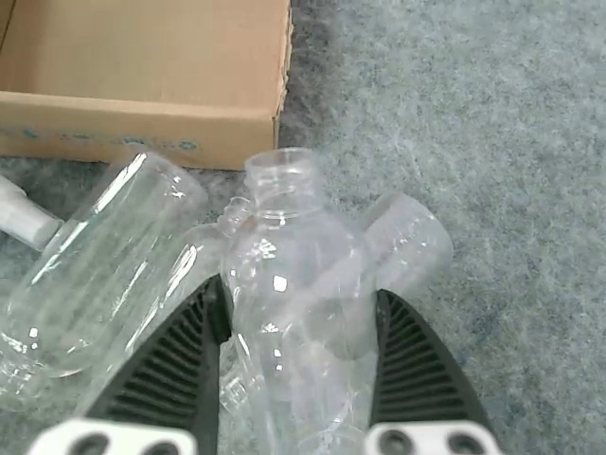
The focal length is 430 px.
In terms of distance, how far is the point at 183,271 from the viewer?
186 millimetres

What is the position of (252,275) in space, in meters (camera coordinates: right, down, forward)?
(-0.018, 0.015, 0.132)

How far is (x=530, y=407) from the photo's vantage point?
191 mm

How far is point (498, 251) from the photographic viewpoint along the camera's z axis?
211 mm

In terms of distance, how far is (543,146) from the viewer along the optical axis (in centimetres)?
22.8

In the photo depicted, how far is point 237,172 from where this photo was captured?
219 mm

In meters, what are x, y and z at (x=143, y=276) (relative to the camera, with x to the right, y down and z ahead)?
(-0.078, 0.022, 0.199)

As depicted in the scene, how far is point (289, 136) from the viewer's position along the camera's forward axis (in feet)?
0.741

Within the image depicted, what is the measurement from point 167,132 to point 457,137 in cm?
14.7

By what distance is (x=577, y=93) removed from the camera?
23.9cm

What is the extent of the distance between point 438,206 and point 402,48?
96mm

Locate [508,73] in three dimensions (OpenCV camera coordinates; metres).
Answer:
(0.111, -0.087, 0.241)

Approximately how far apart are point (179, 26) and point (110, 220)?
0.119m

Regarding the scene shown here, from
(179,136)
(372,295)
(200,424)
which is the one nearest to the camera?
(200,424)

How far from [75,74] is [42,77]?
0.018 meters

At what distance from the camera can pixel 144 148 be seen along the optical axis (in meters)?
0.199

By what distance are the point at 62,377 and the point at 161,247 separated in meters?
0.069

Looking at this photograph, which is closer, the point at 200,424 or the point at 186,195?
the point at 200,424

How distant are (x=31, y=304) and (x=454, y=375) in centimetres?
18.7

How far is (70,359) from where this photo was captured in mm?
188

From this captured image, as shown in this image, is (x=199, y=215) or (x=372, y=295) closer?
(x=372, y=295)

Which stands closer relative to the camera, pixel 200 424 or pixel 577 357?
pixel 200 424

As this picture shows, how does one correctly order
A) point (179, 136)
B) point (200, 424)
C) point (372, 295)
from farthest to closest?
point (179, 136)
point (372, 295)
point (200, 424)
